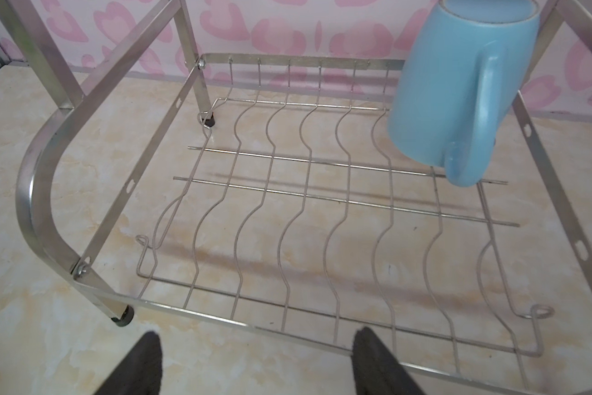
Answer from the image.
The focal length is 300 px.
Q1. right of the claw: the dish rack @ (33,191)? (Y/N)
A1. N

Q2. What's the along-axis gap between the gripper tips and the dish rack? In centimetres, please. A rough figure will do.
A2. 8 cm

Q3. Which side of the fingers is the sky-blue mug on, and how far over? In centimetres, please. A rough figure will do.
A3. Right by 14 cm

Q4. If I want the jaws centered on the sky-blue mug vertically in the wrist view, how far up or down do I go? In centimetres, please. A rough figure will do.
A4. Up by 5 cm

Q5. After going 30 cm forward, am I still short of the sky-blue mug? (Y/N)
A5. N

